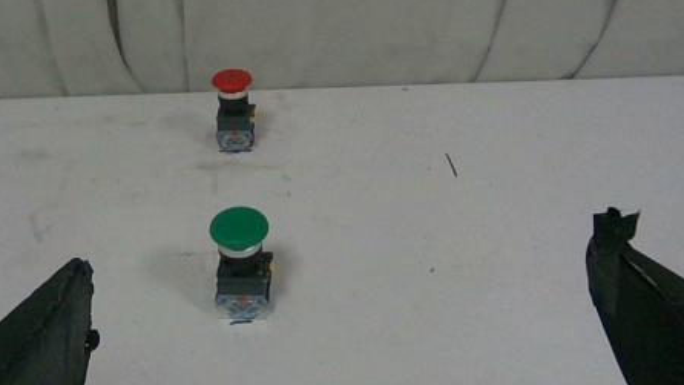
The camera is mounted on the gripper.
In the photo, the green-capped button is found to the left of the gripper.
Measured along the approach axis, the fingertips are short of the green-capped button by 0.231 m.
